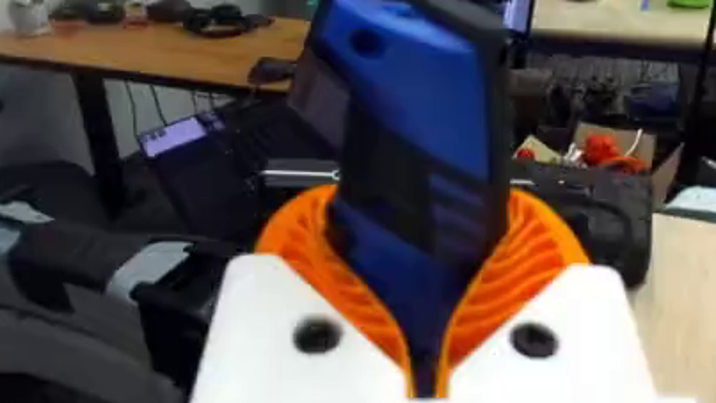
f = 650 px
**Which is the more distant of point [647, 148] and point [171, 16]?
[A] point [647, 148] [B] point [171, 16]**
B

**Would point [107, 39] be more than 4.2 m from the camera in this shot?
[A] No [B] Yes**
A

**Quick one: point [279, 64] or point [697, 306], which is farther out from the camera?
[A] point [279, 64] [B] point [697, 306]**
A

**Is point [7, 137] at less than 1.7 m from the camera?
[A] Yes [B] No**
B

**Could you estimate how far point [699, 15] is from the camera?
[A] 3.0 m [B] 2.1 m**
B

**If you stretched a string from point [107, 39] straight to point [7, 137], how long would it be?
[A] 0.7 m [B] 0.2 m [C] 0.1 m [D] 0.4 m**
A

